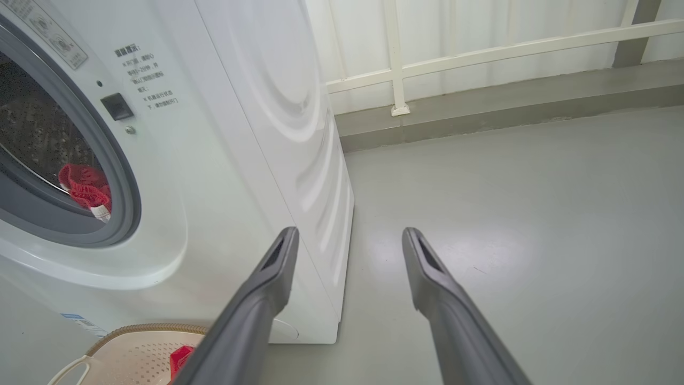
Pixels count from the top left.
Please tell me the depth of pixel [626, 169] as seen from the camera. Maybe 64.9 centimeters.
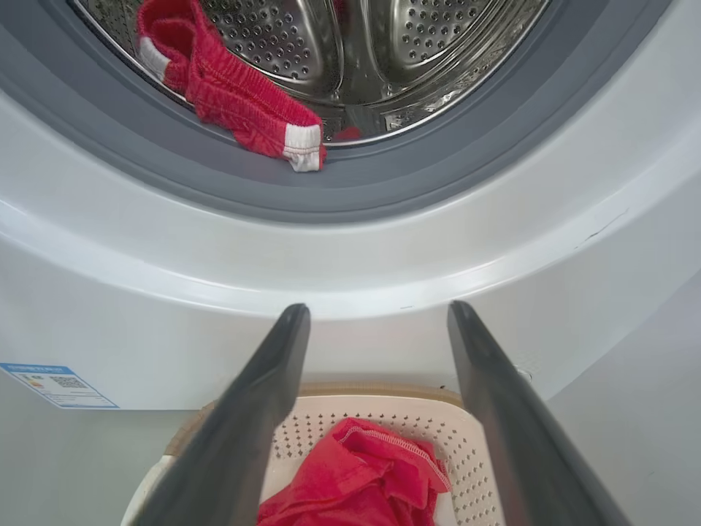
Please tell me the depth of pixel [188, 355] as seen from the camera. Maybe 31.7 centimeters.
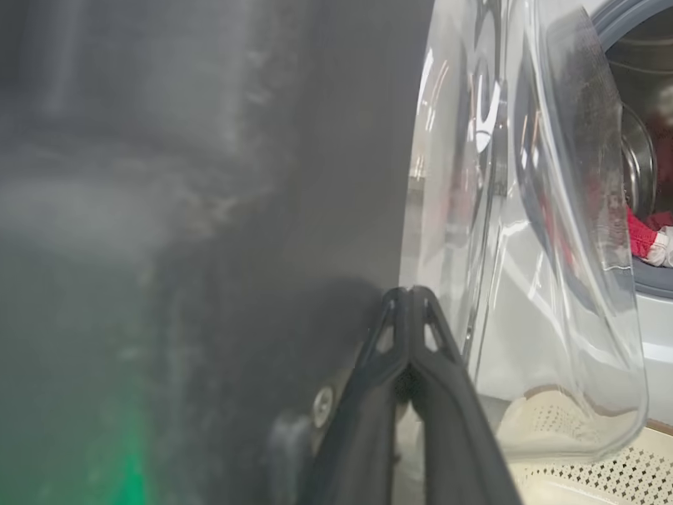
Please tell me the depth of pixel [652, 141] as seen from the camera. Maybe 62.3 centimeters.
